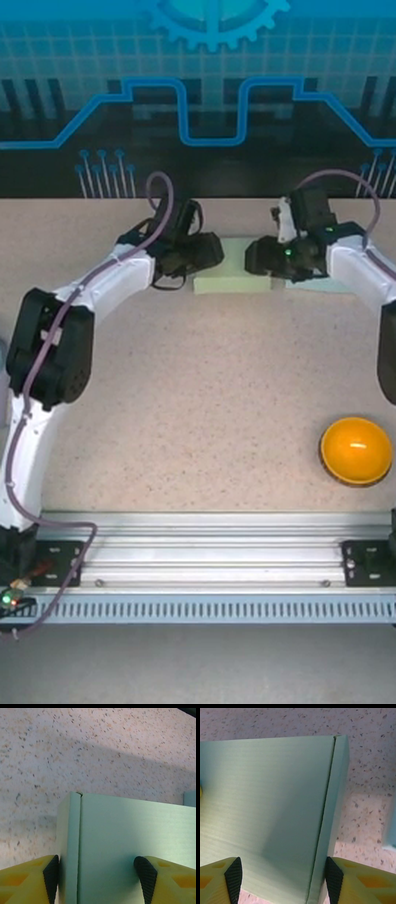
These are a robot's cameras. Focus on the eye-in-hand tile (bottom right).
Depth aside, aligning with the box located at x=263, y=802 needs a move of 0.5 inches to the left and 0.9 inches up.
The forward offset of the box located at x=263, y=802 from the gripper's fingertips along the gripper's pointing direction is 1.2 inches.
